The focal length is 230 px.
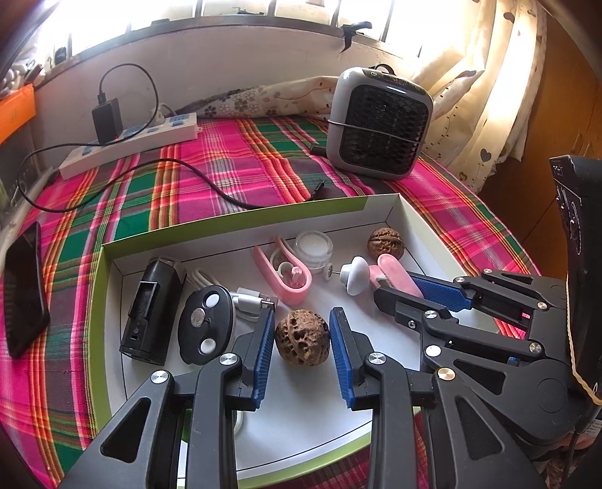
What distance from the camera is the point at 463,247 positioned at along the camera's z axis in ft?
0.716

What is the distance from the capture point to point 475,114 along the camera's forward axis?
1.462 ft

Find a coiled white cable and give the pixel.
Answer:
(248, 301)

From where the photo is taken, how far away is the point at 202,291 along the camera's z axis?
125 mm

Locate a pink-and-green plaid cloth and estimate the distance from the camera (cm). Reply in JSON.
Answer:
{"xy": [225, 161], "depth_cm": 25.0}

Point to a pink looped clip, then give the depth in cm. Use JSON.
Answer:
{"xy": [285, 274], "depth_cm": 14.7}

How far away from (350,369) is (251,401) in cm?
3.6

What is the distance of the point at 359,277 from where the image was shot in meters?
0.145

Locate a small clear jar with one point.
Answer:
(314, 249)

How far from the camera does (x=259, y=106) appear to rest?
0.351m

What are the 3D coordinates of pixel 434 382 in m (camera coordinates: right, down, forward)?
(0.047, 0.044, 0.062)

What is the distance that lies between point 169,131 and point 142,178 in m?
0.102

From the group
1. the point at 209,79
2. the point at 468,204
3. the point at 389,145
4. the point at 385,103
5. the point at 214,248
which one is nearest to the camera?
the point at 214,248

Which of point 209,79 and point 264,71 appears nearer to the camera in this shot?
point 209,79

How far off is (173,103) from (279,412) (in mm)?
489

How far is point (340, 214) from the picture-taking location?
182mm

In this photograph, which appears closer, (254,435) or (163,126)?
(254,435)

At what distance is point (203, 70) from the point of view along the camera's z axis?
11.83 inches

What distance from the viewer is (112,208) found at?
0.593 feet

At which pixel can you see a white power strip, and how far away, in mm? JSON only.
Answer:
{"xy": [131, 145], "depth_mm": 245}

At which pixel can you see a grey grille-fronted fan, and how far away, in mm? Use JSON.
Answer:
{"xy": [378, 124], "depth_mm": 217}

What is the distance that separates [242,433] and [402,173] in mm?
300

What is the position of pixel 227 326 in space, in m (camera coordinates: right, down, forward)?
(-0.037, 0.035, 0.108)
